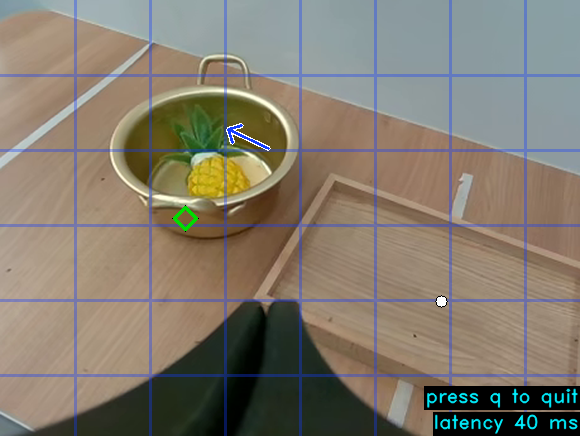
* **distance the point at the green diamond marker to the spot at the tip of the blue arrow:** 13.5 cm
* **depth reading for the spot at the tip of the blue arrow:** 51.6 cm
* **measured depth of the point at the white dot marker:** 41.0 cm
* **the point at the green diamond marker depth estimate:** 42.1 cm
